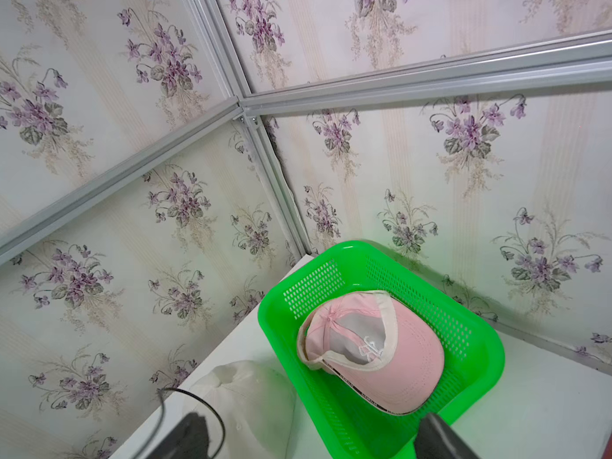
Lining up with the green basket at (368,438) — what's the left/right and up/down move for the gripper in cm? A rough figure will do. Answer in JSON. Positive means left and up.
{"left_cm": -9, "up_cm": -34}
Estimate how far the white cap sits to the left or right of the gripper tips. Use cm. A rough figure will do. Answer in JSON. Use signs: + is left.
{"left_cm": 8}
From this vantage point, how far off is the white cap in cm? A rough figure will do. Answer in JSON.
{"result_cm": 44}
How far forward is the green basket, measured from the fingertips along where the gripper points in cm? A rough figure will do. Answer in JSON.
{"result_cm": 22}
